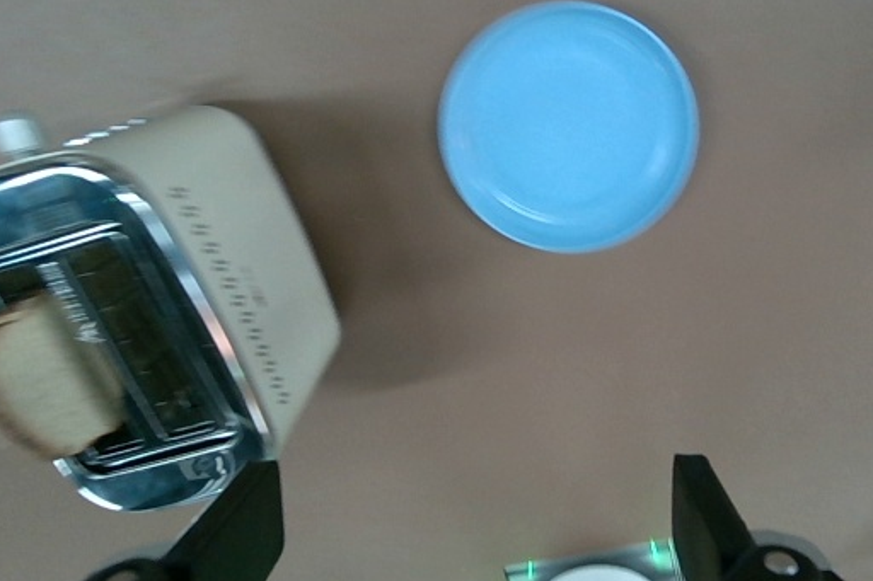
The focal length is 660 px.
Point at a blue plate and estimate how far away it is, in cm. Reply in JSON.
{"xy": [570, 121], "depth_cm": 53.2}
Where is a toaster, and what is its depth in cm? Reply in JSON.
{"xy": [161, 230], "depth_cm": 38.8}
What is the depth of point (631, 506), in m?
0.676
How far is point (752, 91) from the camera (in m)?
0.529
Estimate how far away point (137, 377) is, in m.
0.429
